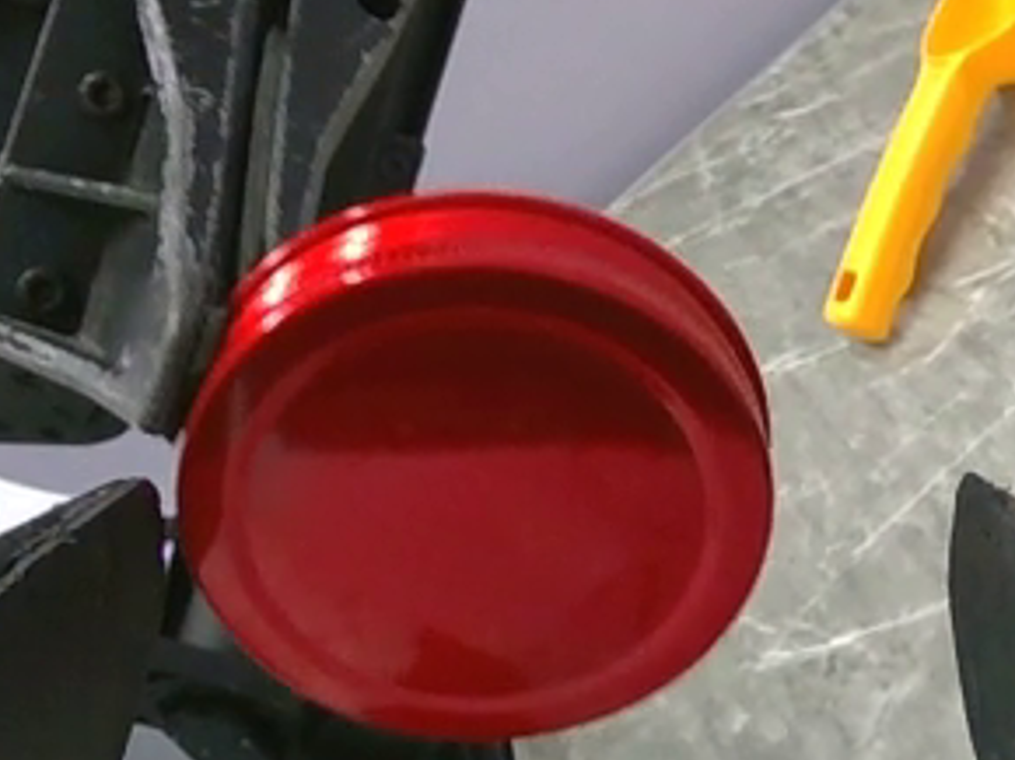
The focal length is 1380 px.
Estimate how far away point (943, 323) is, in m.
0.519
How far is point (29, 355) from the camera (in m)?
0.176
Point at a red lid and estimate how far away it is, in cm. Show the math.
Pixel: (481, 457)
Opposite edges: (183, 467), (768, 467)
Size in the image = 768 − 183 = 585 px
Real size ≈ 5.8 cm
Distance from the camera = focal length × real size ÷ size in the image = 1380 × 5.8 ÷ 585 = 13.7 cm
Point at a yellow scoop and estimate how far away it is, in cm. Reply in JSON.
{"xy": [1009, 8], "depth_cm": 52.6}
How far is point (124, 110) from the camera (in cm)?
20.2
